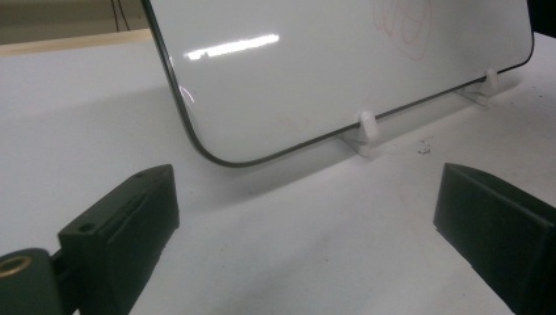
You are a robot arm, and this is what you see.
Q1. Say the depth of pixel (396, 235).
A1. ~17.3cm

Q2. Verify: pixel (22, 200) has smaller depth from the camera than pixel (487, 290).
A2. no

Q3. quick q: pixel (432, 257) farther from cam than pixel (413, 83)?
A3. no

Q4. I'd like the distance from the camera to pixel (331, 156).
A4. ~22.0cm

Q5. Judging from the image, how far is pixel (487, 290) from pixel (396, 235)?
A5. ~5.1cm

